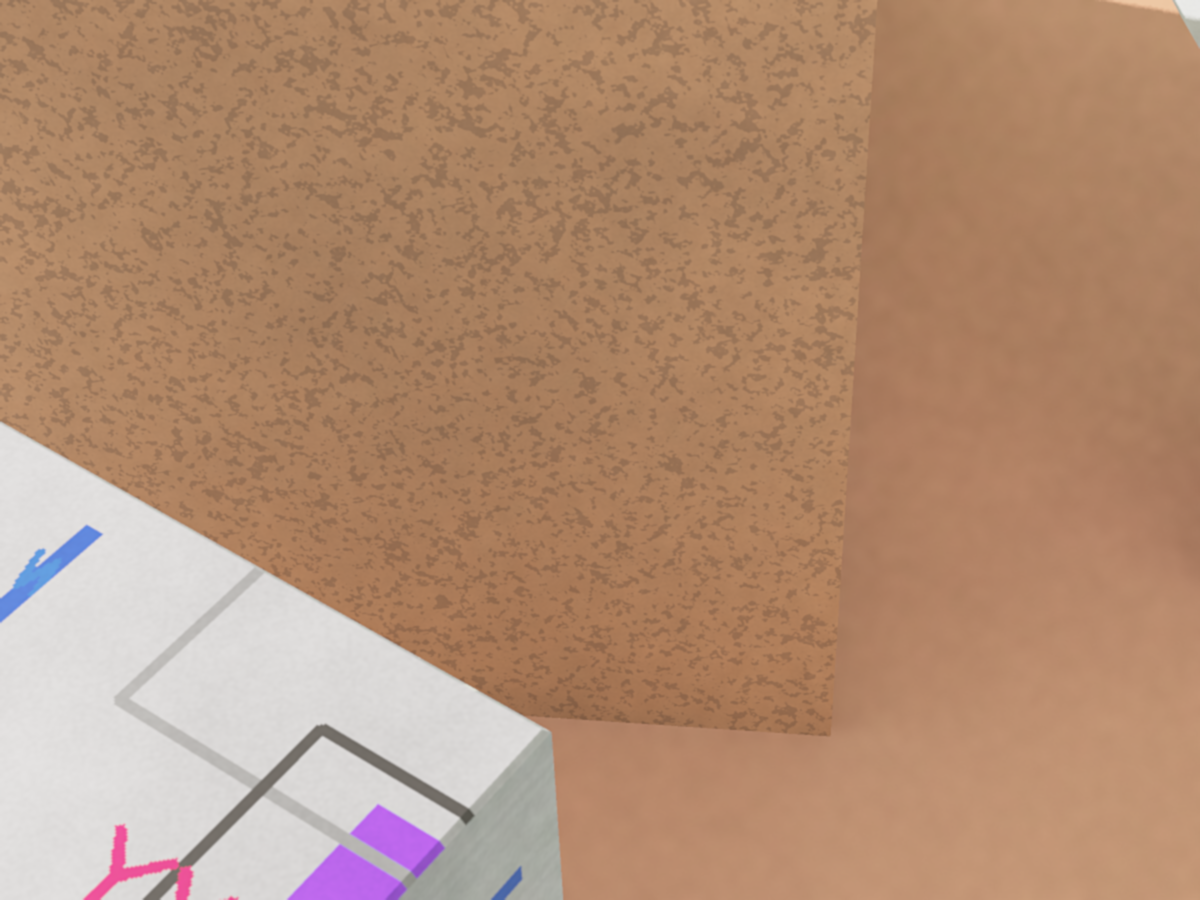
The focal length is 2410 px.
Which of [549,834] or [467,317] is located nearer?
[549,834]

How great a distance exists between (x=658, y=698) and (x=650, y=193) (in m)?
0.141

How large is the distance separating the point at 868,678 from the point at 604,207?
0.516ft

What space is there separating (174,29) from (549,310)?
0.086 metres

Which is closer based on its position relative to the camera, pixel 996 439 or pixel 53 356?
pixel 53 356

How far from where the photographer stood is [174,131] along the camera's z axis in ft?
1.399

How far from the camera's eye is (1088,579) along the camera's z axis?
558 mm

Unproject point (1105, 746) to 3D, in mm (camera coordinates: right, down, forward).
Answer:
(110, 64, 524)

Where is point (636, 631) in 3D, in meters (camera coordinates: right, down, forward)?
(0.008, 0.038, 0.510)

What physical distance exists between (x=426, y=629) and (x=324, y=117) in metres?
0.137

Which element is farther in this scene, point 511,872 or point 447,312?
point 447,312

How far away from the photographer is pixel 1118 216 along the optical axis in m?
0.649

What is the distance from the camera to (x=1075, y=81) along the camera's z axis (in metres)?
0.692

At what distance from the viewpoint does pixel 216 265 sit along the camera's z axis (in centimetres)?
44.8

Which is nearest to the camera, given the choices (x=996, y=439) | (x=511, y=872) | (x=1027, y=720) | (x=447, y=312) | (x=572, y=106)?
(x=511, y=872)

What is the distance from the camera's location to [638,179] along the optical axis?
423 mm

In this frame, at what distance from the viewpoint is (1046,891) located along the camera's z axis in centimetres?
49.8

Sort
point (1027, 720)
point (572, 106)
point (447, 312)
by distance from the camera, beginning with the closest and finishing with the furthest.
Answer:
1. point (572, 106)
2. point (447, 312)
3. point (1027, 720)

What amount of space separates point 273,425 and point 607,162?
98 millimetres

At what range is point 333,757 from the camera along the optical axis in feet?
0.896

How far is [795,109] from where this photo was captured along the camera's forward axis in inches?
16.08

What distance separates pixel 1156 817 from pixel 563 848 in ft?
0.413

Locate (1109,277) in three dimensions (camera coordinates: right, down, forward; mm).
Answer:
(134, -45, 632)
